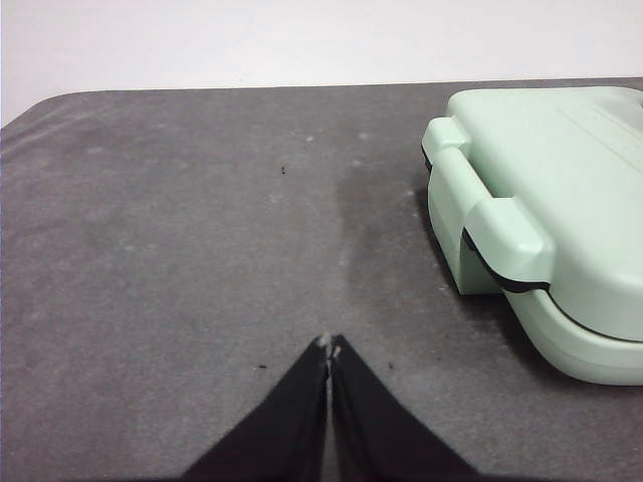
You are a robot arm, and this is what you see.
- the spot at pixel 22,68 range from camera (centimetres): 63.4
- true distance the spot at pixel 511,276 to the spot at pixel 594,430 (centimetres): 8.5
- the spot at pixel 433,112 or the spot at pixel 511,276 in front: spot at pixel 511,276
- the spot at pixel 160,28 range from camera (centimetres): 61.9
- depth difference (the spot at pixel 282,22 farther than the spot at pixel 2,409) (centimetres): 39.2
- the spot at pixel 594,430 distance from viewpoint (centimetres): 22.3
